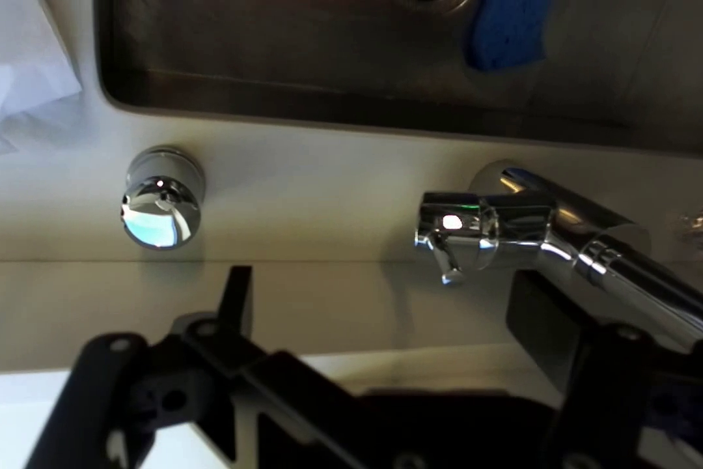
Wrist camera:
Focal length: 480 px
| the knob at (164, 180) width, estimated | 38 mm. |
